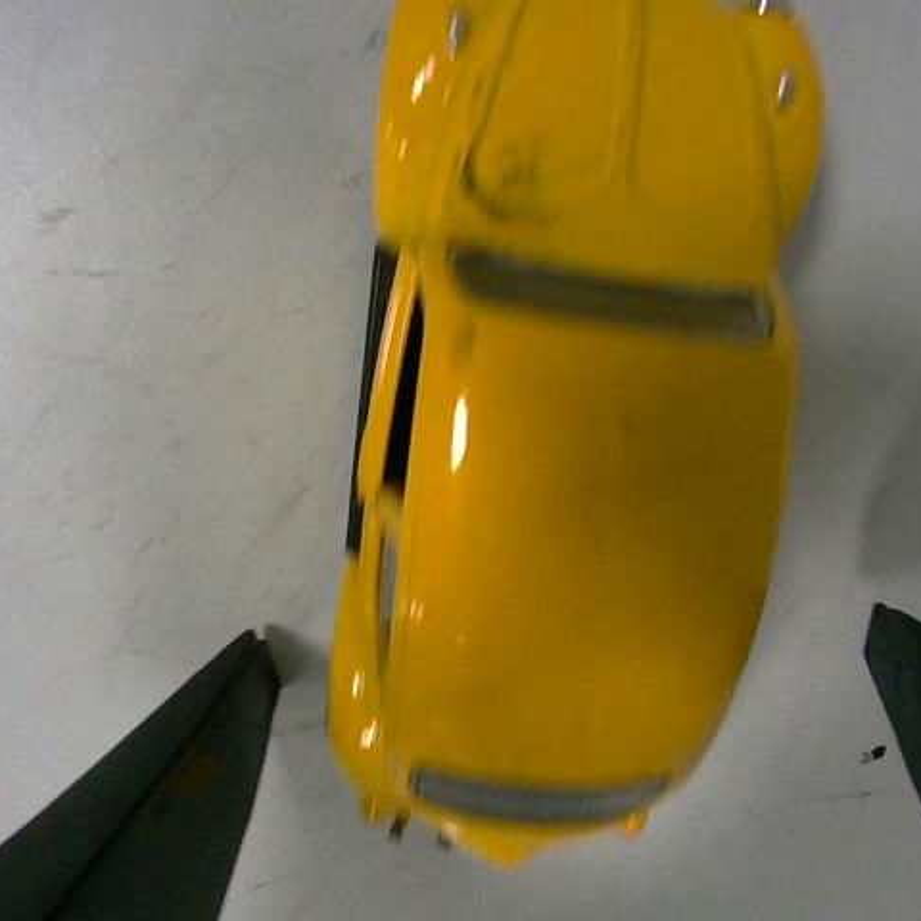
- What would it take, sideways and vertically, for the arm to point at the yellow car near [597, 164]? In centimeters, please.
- 0.3 cm to the right, then 5.9 cm up
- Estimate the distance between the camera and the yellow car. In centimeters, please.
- Approx. 6.8 cm
